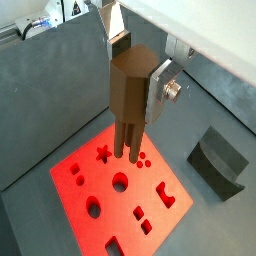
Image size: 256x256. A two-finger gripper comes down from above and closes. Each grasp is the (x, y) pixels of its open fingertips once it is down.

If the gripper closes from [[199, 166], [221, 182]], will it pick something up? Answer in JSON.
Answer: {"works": false, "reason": "too_narrow"}

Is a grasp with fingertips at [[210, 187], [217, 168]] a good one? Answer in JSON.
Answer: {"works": true}

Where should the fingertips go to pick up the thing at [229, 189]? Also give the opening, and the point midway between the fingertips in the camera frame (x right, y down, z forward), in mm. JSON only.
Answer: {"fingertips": [[214, 192], [221, 169]], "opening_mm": 56, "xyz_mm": [230, 95, 383]}

